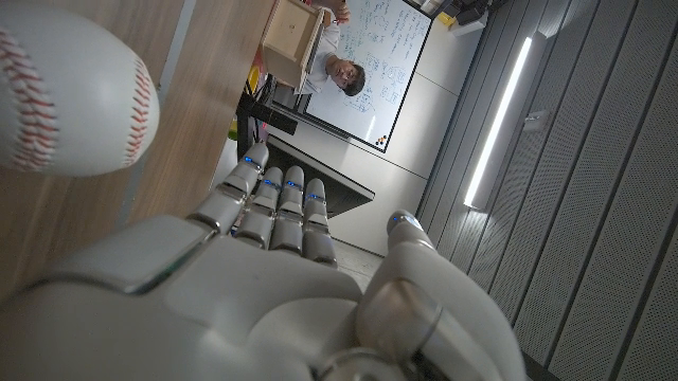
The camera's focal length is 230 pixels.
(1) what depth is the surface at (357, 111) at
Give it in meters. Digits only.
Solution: 2.02
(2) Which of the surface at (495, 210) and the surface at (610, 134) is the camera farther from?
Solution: surface at (495, 210)
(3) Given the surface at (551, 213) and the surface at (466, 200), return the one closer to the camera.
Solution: surface at (551, 213)
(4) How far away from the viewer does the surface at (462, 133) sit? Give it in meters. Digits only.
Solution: 2.20
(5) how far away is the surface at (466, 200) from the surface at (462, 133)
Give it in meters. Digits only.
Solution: 0.74
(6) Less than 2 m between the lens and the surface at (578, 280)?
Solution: yes
